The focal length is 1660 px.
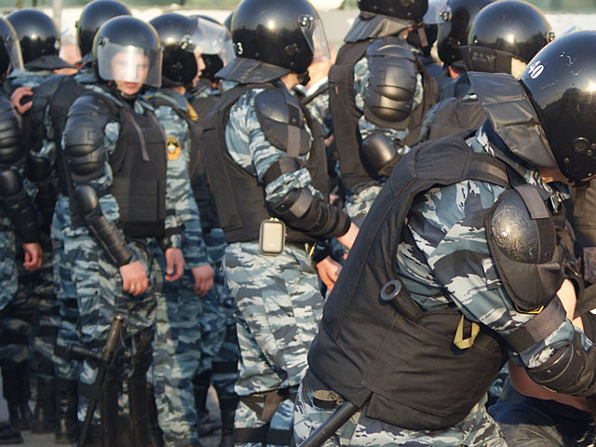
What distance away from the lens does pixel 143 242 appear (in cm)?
921

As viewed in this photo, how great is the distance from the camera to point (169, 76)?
11.4 m

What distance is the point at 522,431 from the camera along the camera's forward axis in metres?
5.26

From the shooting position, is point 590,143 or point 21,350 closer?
point 590,143

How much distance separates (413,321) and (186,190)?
5.51 m

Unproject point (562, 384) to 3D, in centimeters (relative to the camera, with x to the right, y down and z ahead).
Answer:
(66, 40, 417)

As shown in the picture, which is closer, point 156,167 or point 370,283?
point 370,283

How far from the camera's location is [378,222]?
4.43 m

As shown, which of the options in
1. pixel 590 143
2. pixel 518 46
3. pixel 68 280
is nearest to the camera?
pixel 590 143

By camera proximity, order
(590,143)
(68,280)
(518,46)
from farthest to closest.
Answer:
(68,280), (518,46), (590,143)

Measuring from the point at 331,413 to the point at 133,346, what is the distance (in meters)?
4.33

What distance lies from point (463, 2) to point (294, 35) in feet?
8.96

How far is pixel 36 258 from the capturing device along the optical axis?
10643 millimetres

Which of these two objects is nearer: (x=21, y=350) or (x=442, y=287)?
(x=442, y=287)

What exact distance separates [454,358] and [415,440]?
0.28 meters

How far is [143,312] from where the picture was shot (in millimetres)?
9417

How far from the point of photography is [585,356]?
419 centimetres

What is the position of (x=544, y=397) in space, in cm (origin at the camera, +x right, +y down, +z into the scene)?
(75, 53, 504)

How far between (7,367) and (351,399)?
6.61 m

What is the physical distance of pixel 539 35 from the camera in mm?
8365

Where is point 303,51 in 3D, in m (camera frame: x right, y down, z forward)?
(0.02, -0.81, 7.81)

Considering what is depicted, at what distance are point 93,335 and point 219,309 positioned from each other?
1.94m

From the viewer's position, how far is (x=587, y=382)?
13.8ft
